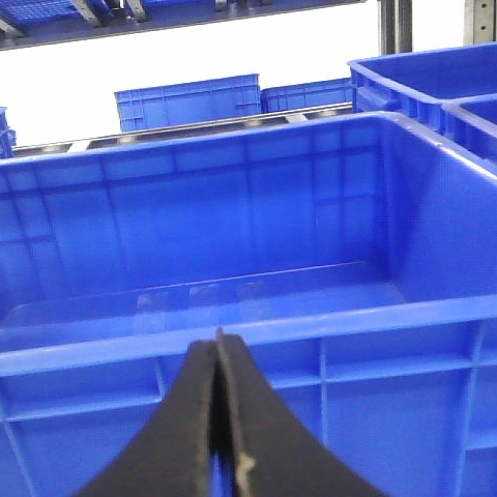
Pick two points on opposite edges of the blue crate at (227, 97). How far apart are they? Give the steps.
Actual size ≈ 41.8 cm
Edge pixels: (118, 112), (259, 94)
Size in pixels = √((259 − 118)² + (112 − 94)²) = 142 px
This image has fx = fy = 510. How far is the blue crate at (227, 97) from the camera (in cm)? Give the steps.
Distance from the camera = focal length × actual size ÷ size in pixels = 510 × 41.8 ÷ 142 = 150.1 cm
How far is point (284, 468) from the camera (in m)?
0.067
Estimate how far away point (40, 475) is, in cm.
24.0
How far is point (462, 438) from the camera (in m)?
0.236
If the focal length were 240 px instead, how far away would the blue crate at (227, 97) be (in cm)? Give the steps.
Distance from the camera = focal length × actual size ÷ size in pixels = 240 × 41.8 ÷ 142 = 70.6 cm
